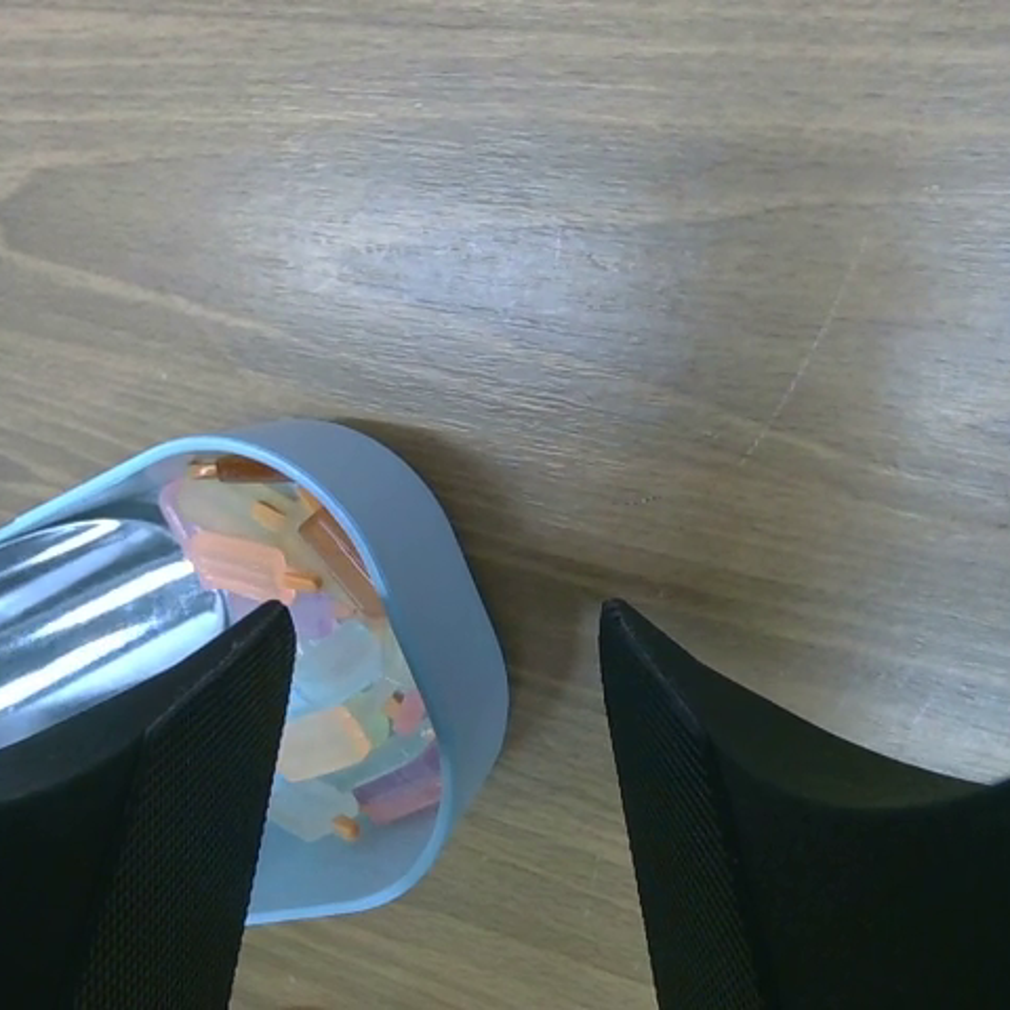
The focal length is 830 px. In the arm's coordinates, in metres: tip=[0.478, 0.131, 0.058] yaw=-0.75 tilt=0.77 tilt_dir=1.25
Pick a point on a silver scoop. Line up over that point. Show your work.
Silver scoop: pixel (17, 636)
Where the gripper would land: (515, 565)
Error right in the picture ≈ -0.126 m
Error up in the picture ≈ -0.023 m
Picture right, in the arm's axes = (cos(yaw), sin(yaw)) = (cos(-0.75), sin(-0.75)) = (0.732, -0.682)
Picture up, in the arm's axes = (-sin(yaw), cos(yaw)) = (0.682, 0.732)
Move = error right × picture right + error up × picture up = -0.126 × (0.732, -0.682) + (-0.023) × (0.682, 0.732) = (-0.108, 0.069) m
Target = tip + move = (0.478, 0.131) + (-0.108, 0.069) = (0.370, 0.200) m
Length of the move = √((-0.108)² + 0.069²) = 0.128 m
Already lined up (within 0.02 m)? 0.128 ≥ 0.02, so no
